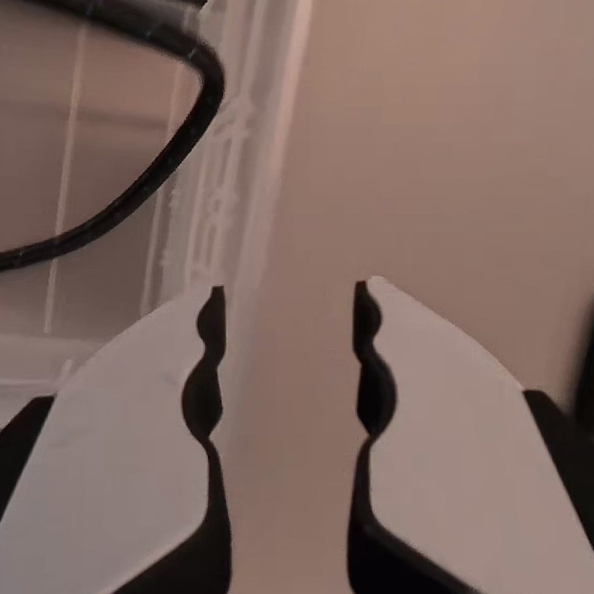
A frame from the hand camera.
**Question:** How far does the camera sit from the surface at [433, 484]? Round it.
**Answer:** 3 inches

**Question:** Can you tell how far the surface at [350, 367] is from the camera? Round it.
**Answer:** 11 inches

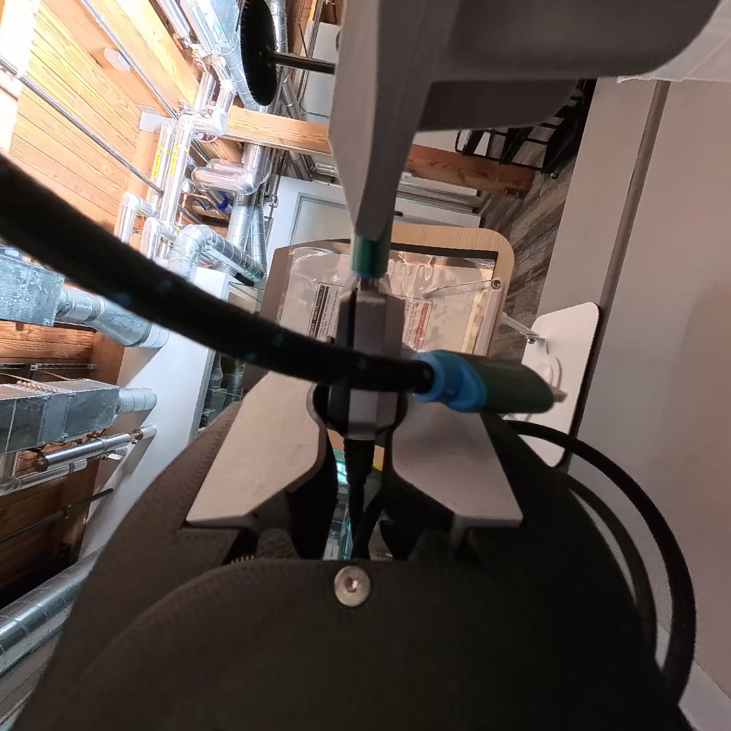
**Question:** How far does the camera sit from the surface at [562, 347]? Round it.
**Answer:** 18 inches

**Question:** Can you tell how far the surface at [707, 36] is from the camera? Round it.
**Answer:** 10 inches

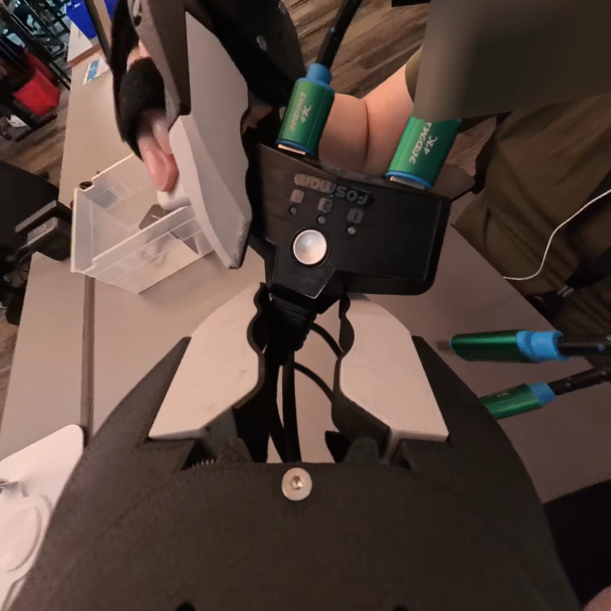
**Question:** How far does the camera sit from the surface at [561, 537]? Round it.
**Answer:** 8 inches

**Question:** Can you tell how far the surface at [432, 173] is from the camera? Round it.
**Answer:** 4 inches

